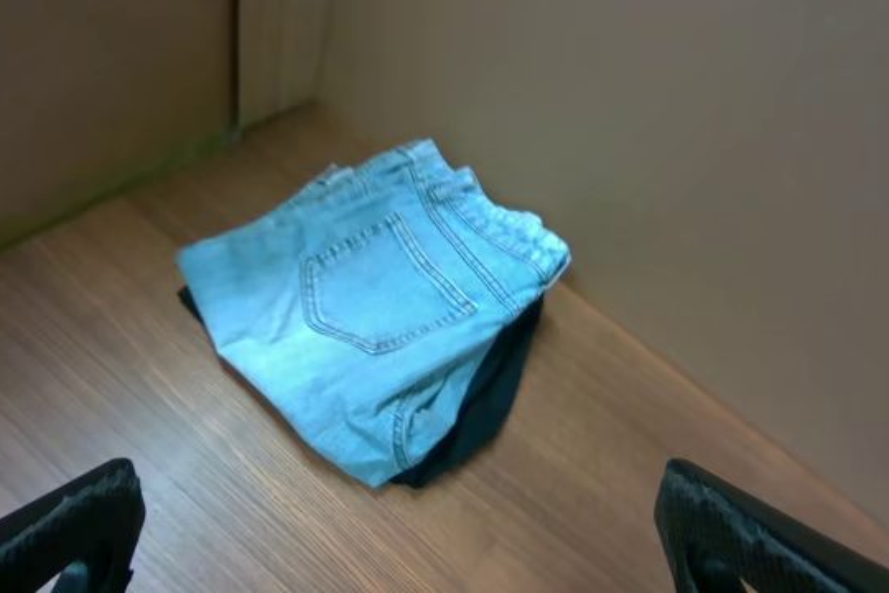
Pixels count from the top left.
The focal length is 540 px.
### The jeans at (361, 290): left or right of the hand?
left

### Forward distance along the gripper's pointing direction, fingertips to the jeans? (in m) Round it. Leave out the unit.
0.37

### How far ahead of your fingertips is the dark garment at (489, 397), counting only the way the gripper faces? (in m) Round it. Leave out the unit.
0.31

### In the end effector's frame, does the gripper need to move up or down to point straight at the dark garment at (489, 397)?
down

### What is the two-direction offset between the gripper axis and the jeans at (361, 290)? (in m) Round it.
left: 0.04 and down: 0.14

